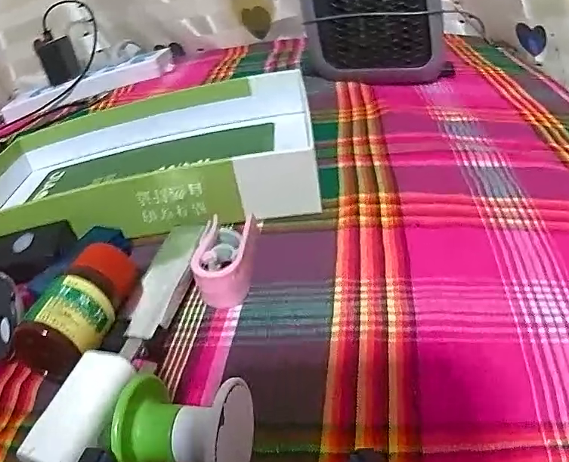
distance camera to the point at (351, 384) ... 6 in
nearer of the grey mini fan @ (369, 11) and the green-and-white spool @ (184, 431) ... the green-and-white spool
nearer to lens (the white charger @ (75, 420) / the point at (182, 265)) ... the white charger @ (75, 420)
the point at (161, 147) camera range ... 13 in
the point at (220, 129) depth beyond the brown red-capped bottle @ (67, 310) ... 7 in
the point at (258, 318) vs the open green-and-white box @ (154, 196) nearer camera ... the point at (258, 318)
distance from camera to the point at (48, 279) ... 8 in
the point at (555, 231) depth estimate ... 8 in
